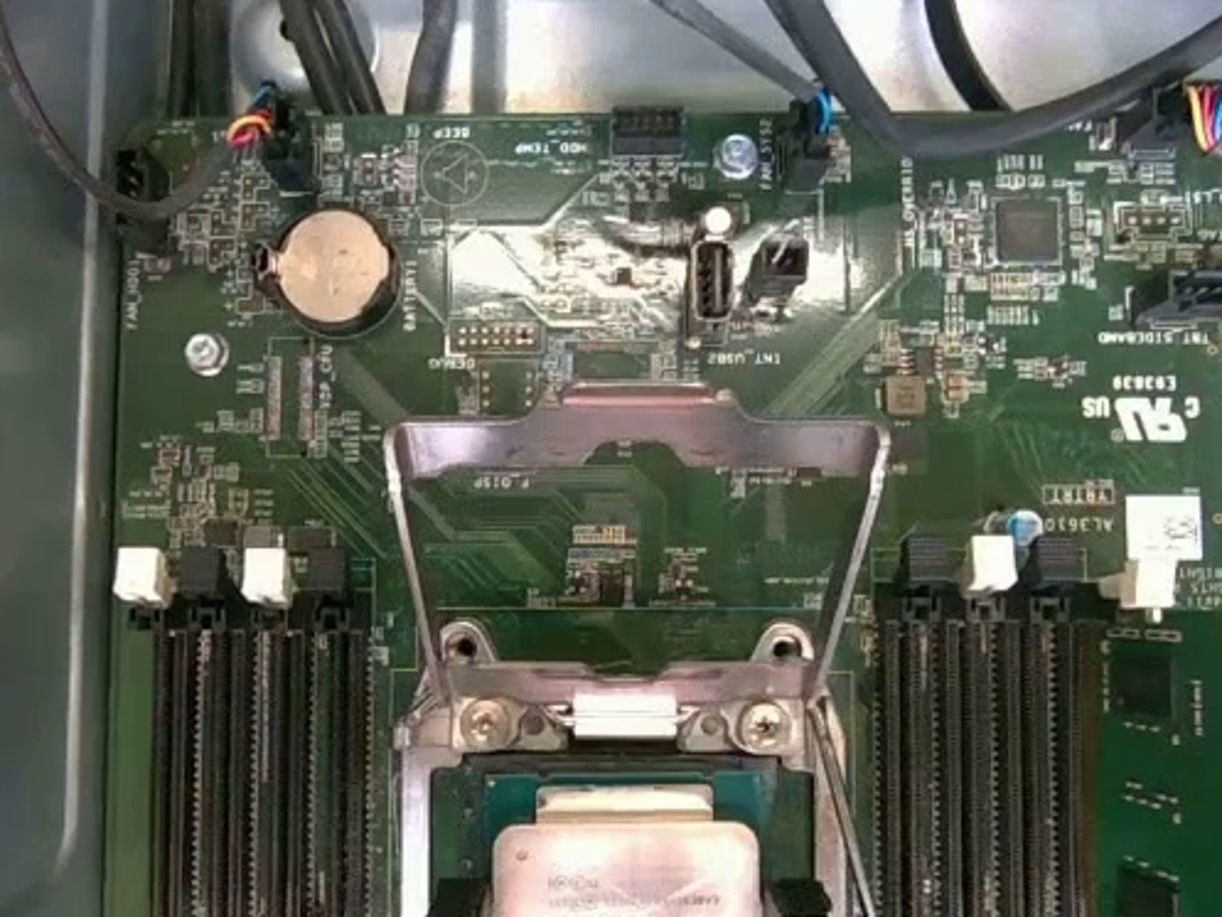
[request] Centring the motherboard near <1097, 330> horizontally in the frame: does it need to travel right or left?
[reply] left
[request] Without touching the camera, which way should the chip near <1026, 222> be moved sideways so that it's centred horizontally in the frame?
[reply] left
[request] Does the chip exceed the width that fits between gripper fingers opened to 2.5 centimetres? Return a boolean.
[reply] false
